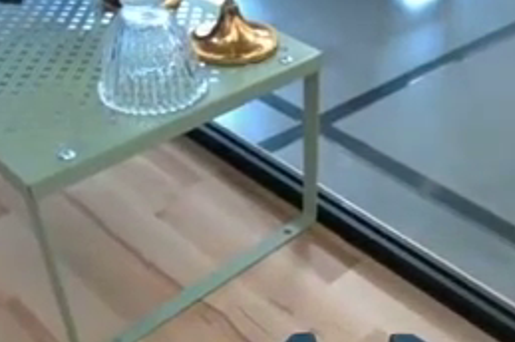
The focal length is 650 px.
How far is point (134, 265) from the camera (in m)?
0.515
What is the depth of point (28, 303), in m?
0.480
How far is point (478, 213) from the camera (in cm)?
191.1
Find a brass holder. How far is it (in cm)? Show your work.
Location: (235, 42)
Opposite edges: (206, 24), (263, 61)
Apparent span = sqrt((263 - 206)^2 + (61 - 24)^2) = 68 px
Real span ≈ 4.8 cm
Depth = focal length * real span / apparent span = 650 * 4.8 / 68 = 45.9 cm
